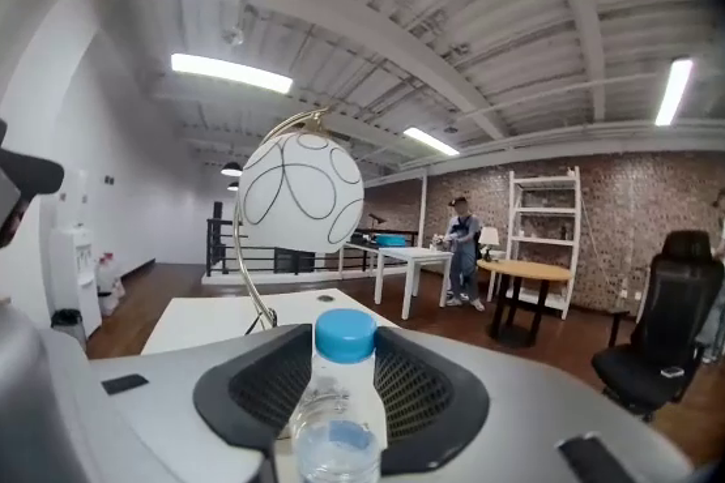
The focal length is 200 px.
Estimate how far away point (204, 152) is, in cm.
465.1
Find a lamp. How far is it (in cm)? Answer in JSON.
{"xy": [299, 191], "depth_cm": 14.1}
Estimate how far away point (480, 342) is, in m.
1.548
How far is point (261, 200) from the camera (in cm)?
14.3
